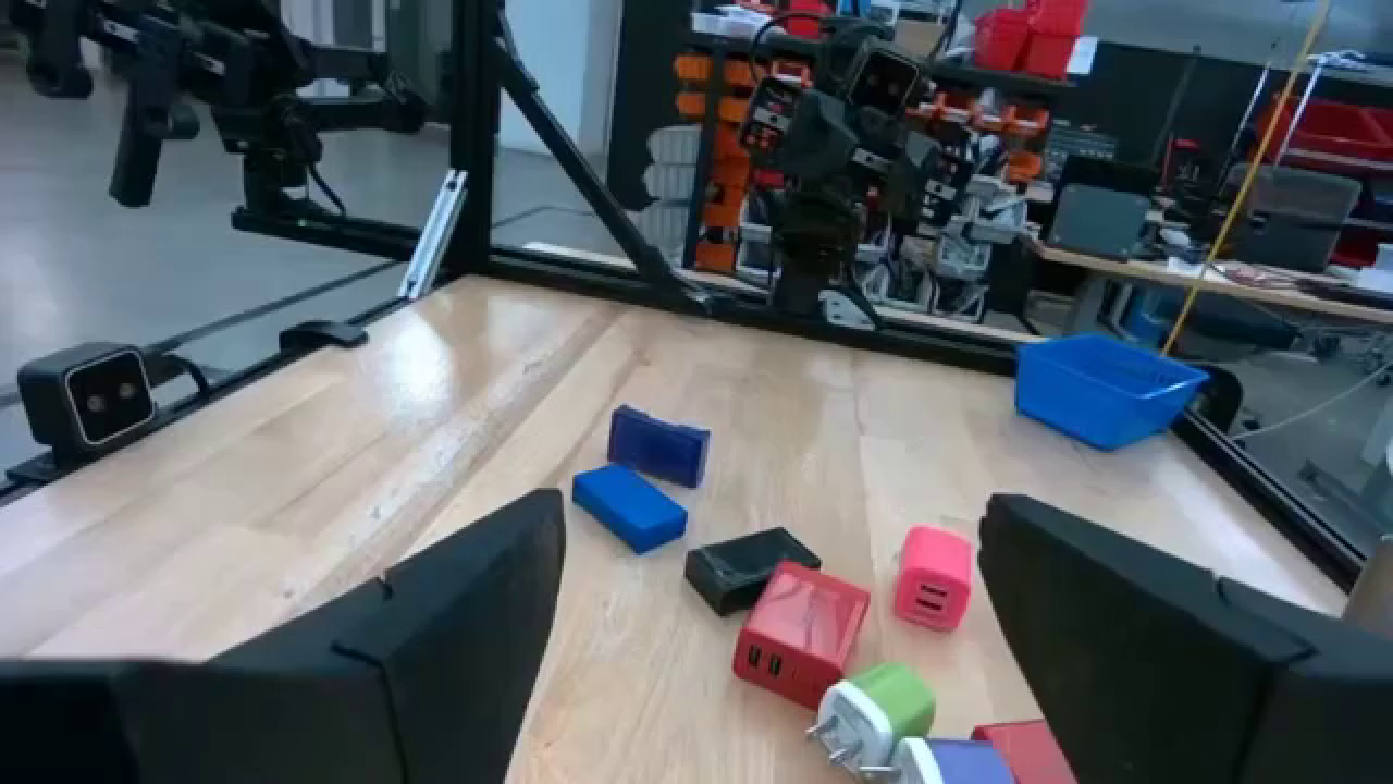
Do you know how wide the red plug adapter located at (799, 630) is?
4.3 cm
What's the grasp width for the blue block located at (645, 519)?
3.5 cm
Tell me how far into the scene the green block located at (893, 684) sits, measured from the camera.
26.9 cm
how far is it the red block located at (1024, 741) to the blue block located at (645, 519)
19.7 cm
